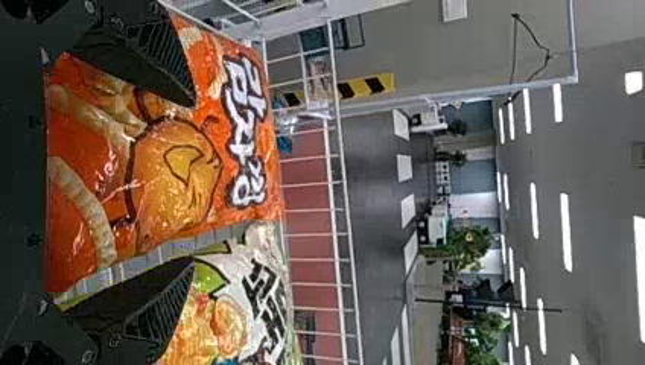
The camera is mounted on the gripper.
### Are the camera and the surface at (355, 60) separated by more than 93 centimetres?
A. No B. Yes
B

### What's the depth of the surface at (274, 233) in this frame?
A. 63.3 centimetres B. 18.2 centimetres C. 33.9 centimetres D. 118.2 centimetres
C

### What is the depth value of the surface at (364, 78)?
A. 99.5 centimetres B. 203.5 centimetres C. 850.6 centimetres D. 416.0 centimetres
B

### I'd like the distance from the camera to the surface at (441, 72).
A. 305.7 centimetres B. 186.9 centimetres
B

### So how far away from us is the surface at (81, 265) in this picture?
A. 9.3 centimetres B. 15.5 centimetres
B

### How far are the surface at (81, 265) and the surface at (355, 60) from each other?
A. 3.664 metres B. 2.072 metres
B

